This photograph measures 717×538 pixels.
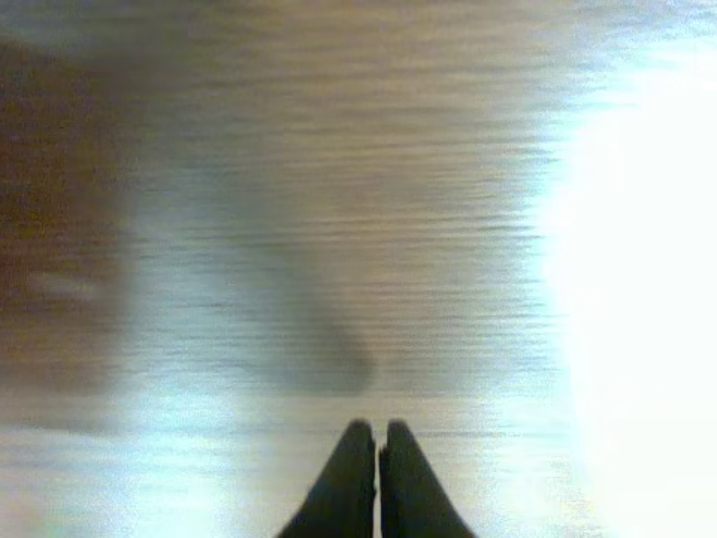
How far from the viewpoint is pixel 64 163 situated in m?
0.064

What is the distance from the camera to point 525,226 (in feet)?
0.220

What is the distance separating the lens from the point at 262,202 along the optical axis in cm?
6.7

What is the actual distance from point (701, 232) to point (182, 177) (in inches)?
2.81

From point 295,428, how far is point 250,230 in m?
0.056

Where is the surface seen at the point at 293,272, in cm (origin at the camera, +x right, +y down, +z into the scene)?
(-1.0, 0.1, 7.5)

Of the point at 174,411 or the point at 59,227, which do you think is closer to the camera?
the point at 59,227

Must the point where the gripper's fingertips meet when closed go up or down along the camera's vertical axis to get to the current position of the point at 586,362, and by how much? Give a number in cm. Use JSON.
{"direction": "up", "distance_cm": 1.8}

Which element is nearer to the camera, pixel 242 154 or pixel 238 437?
pixel 242 154

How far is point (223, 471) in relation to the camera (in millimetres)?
125

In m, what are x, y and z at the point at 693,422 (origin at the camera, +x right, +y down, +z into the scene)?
(0.070, 0.032, 0.098)

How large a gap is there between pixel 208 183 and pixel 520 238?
0.044 metres

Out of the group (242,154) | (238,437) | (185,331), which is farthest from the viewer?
(238,437)

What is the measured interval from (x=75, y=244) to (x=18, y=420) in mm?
65

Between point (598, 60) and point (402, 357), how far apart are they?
57 millimetres

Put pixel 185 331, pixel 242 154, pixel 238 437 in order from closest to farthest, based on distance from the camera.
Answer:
pixel 242 154 < pixel 185 331 < pixel 238 437

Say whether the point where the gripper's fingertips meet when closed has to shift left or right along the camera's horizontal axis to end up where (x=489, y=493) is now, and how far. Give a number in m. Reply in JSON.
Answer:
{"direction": "right", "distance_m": 0.032}

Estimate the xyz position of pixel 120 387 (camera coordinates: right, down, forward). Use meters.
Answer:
(-0.049, 0.024, 0.101)

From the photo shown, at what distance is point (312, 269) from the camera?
0.246 feet

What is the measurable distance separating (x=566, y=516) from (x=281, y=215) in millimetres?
124

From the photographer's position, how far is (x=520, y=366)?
0.290 ft

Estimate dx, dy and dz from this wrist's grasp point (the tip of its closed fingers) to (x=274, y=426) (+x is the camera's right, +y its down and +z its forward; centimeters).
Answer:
(-2.2, 0.0, 1.3)

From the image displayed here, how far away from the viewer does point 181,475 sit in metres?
0.128

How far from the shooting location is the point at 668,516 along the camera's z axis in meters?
0.131

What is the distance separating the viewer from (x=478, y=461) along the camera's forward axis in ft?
0.374

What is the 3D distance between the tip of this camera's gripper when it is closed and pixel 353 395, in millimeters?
10

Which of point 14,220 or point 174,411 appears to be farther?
point 174,411
